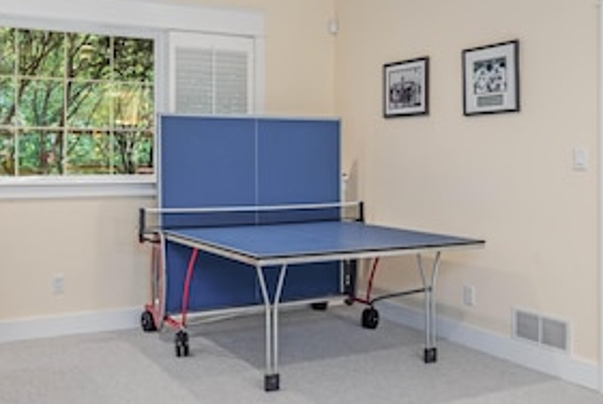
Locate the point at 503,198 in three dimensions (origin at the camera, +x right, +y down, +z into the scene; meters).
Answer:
(1.17, -0.02, 4.40)

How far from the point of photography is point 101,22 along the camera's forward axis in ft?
15.9

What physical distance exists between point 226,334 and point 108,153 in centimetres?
153

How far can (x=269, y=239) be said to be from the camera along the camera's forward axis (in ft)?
13.5

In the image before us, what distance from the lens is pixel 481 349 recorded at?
4.55 metres

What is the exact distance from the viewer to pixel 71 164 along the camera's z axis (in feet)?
16.2

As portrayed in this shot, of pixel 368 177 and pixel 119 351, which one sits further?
pixel 368 177

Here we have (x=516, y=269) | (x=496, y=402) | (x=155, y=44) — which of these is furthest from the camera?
(x=155, y=44)

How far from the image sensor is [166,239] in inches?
178

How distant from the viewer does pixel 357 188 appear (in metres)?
5.64

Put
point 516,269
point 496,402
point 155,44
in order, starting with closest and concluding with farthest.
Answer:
1. point 496,402
2. point 516,269
3. point 155,44

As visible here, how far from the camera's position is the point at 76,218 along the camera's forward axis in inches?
189

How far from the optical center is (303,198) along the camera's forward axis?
5.26 meters

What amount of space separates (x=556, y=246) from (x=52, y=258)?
3.10 meters

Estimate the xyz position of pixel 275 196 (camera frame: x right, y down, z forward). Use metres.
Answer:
(-0.19, -0.04, 5.13)

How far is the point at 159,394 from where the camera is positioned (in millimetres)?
3585

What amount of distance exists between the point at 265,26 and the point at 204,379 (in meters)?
2.83

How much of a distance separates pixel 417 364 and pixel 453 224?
997mm

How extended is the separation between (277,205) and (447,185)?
3.80 ft

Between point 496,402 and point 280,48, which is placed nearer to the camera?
point 496,402

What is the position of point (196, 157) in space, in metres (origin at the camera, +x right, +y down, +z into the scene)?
(-0.71, -0.29, 4.81)

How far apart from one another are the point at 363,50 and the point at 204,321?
7.63ft
